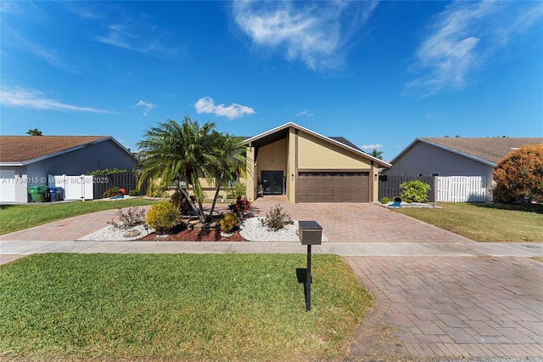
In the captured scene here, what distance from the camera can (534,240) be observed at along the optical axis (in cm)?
721

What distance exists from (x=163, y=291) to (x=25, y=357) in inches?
63.3

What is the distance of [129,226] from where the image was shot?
8344 millimetres

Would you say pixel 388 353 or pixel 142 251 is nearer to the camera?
pixel 388 353

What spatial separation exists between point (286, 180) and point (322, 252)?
14448mm

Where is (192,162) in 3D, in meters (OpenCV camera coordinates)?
(-2.54, -0.58, 7.27)

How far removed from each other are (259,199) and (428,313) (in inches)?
596

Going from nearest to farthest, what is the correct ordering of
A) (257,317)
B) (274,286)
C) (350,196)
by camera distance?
(257,317) < (274,286) < (350,196)

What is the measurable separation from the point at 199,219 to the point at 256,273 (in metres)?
4.46

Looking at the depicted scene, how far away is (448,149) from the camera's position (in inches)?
743

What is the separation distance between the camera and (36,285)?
13.4ft

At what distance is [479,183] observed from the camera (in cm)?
1684

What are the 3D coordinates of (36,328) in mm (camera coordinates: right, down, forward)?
(-3098, 1944, 2992)

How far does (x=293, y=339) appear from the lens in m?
2.83

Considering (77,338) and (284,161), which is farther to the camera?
(284,161)

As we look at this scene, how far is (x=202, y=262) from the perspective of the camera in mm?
5289

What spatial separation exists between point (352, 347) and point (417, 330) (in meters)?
1.07

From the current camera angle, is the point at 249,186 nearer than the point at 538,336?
No

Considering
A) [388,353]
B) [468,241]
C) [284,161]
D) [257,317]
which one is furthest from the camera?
[284,161]

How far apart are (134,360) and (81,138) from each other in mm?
27210

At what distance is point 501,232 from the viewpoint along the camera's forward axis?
26.5 ft

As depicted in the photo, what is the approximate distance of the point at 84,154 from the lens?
20406 millimetres

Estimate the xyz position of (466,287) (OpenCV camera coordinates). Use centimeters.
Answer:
(367, 201, 427)
